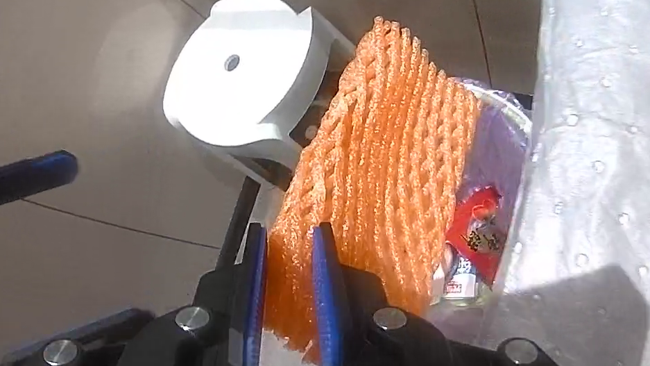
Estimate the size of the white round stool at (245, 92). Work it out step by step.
True size ≈ 26.1 cm
Opposite edges: (215, 151), (290, 7)
Size in the image = √((290 − 215)² + (151 − 7)²) = 162 px
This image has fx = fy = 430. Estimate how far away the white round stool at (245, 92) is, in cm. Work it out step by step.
Depth = focal length × true size / size in the image = 430 × 26.1 / 162 = 69.3 cm
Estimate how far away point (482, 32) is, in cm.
61.8
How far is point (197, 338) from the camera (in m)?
0.072
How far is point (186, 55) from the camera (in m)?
0.767
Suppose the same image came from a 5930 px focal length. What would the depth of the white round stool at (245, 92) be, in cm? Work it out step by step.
Depth = focal length × true size / size in the image = 5930 × 26.1 / 162 = 955.4 cm
